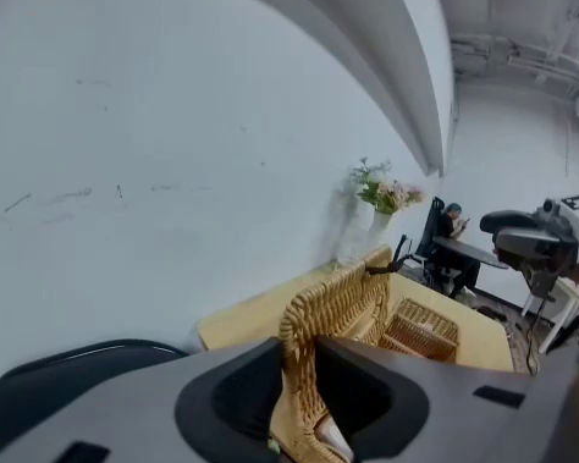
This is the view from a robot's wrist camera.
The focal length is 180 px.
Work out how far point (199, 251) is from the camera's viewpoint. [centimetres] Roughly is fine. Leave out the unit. 29
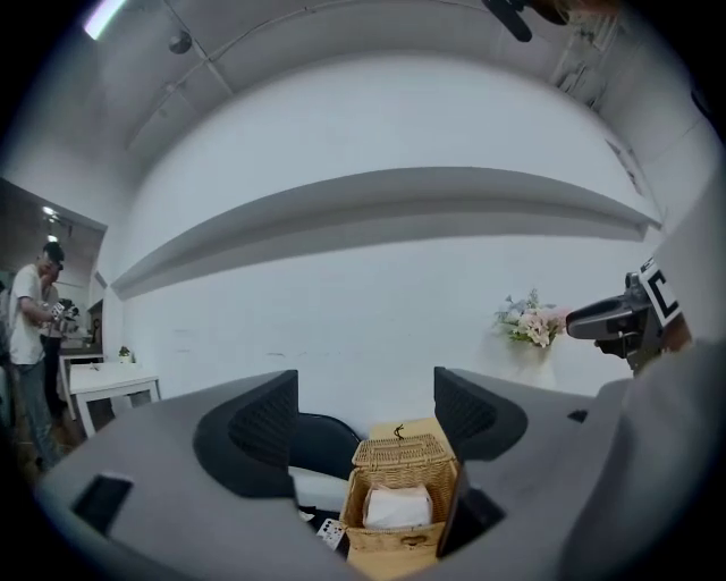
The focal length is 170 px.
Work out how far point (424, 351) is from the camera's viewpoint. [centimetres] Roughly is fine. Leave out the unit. 49
